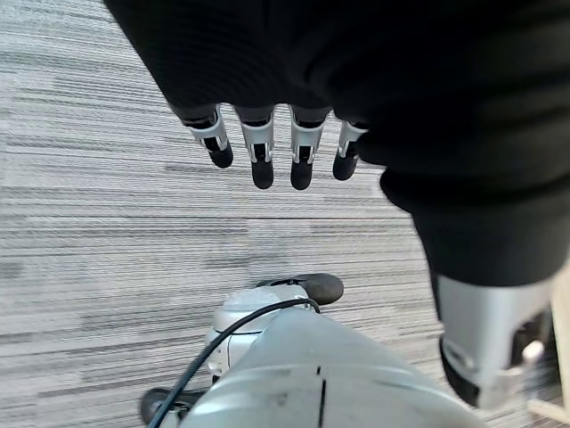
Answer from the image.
Would you say the surface at 86,290 is behind the surface at 464,395, depth-wise, from the camera's view?
1: No
2: Yes

2

What's the z-distance of the surface at 468,251 from the camera?
1: 9mm
2: 17mm
3: 64mm
4: 33mm

3

Please tell me the depth of the surface at 203,382 as seen from the camera.
1: 1236mm
2: 802mm
3: 520mm
4: 338mm

3

Relative to the camera, is the surface at 541,367 farther off than the surface at 36,40?
1: Yes
2: No

1

